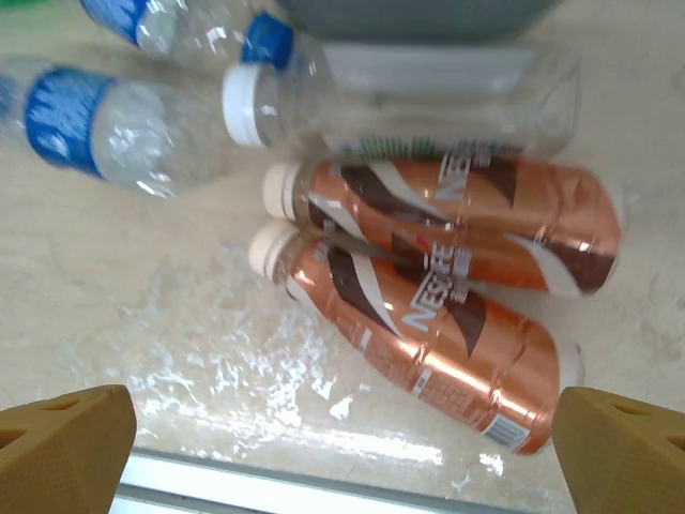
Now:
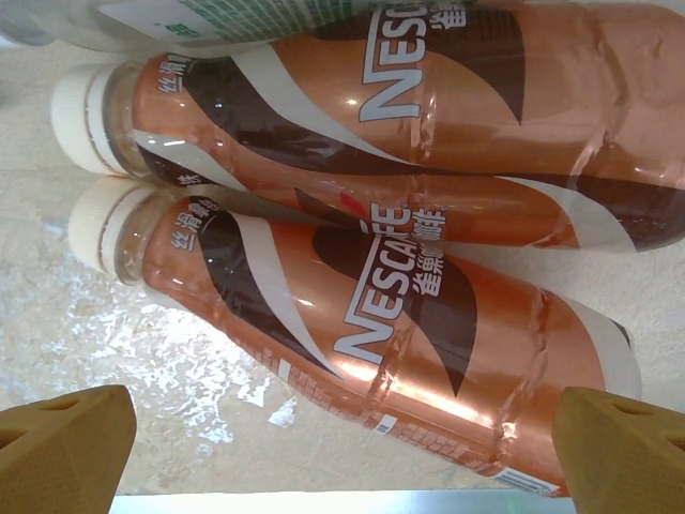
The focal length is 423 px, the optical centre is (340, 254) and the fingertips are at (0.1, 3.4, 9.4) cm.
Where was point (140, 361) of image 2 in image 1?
[250, 348]
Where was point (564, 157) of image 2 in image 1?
[533, 227]
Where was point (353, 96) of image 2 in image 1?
[432, 188]
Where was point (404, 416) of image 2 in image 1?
[436, 370]
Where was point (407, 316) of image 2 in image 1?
[445, 308]
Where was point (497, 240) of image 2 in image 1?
[500, 279]
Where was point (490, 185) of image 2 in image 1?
[496, 239]
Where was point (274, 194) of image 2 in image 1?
[378, 237]
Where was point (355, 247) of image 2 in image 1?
[418, 273]
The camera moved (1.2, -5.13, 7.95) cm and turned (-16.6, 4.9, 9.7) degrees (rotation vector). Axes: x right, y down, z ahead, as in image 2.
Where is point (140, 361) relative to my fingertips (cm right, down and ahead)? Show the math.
Same point in image 1: (250, 348)
Lens distortion: small
Without the rotation = (250, 348) rotated by (16.6, -4.9, -9.7) degrees = (221, 242)
Parallax in y = 242 - 361 = -119 px
Pixels from centre = 242 - 254 = -12 px
Depth = (focal length * move down - pixels from centre * move ahead) / parallax = (423 * (-5.13) - (-12) * 7.95) / (-119) = (-2169.99 - (-95.4)) / (-119) = -2074.59 / (-119) = 17.4 cm
Right of the camera = (x - centre x) * depth / focal length = (140 - 340) * 17.4 / 423 = -8.2 cm
Down from the camera = (y - centre y) * depth / focal length = (361 - 254) * 17.4 / 423 = 4.4 cm
Offset = (right, down, depth) - fingertips = (-8.2, 4.4, 17.4) - (0.1, 3.4, 9.4) = (-8.3, 1.0, 8.0) cm
Between the fingers? no
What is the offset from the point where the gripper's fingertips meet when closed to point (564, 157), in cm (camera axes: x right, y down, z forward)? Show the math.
Same point in image 1: (533, 227)
Lens distortion: small
Without the rotation = (533, 227) rotated by (16.6, -4.9, -9.7) degrees = (485, 70)
Parallax in y = 70 - 157 = -87 px
Pixels from centre = 70 - 254 = -184 px
Depth = (focal length * move down - pixels from centre * move ahead) / parallax = (423 * (-5.13) - (-184) * 7.95) / (-87) = (-2169.99 - (-1462.8)) / (-87) = -707.19 / (-87) = 8.1 cm
Right of the camera = (x - centre x) * depth / focal length = (564 - 340) * 8.1 / 423 = 4.3 cm
Down from the camera = (y - centre y) * depth / focal length = (157 - 254) * 8.1 / 423 = -1.9 cm
Offset = (right, down, depth) - fingertips = (4.3, -1.9, 8.1) - (0.1, 3.4, 9.4) = (4.2, -5.3, -1.3) cm
Between the fingers? no
